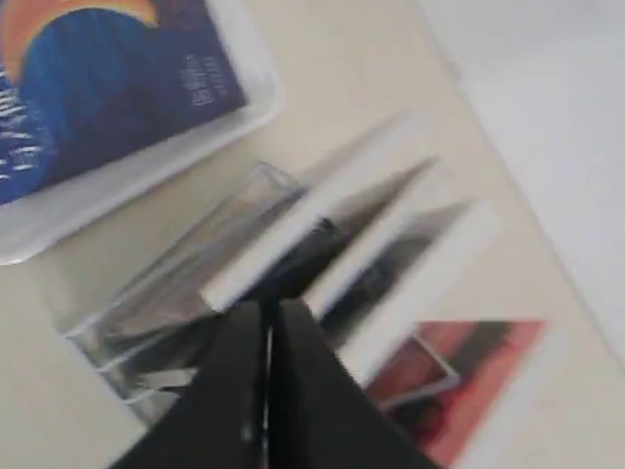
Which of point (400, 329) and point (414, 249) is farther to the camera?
point (414, 249)

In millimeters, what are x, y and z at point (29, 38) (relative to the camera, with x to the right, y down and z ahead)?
(-184, -128, 431)

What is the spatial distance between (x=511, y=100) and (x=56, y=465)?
46.6 centimetres

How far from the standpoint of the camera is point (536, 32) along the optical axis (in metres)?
0.562

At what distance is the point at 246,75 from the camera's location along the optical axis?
1.744ft

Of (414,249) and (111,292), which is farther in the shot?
(111,292)

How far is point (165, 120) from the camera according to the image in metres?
0.475

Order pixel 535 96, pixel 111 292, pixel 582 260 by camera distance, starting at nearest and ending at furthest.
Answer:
pixel 111 292 < pixel 535 96 < pixel 582 260

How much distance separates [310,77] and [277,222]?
0.973 ft

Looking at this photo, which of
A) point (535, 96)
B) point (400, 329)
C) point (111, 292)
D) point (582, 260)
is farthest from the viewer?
point (582, 260)

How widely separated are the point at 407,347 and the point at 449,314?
0.590 feet

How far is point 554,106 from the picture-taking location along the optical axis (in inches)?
23.25

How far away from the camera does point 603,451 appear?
2.254 ft

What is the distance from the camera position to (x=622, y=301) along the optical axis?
0.663 meters

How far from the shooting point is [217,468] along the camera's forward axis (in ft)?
0.234

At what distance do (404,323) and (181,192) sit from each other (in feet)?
0.768

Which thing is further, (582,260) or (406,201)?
(582,260)

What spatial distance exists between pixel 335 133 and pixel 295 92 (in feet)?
0.162

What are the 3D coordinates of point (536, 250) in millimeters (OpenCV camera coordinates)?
(214, 14, 674)

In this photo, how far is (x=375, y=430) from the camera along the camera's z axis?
0.081 meters

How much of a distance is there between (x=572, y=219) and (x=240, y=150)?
324 millimetres

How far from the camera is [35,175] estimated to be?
431 millimetres

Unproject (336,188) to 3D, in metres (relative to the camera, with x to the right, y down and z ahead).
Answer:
(0.011, -0.021, 0.309)
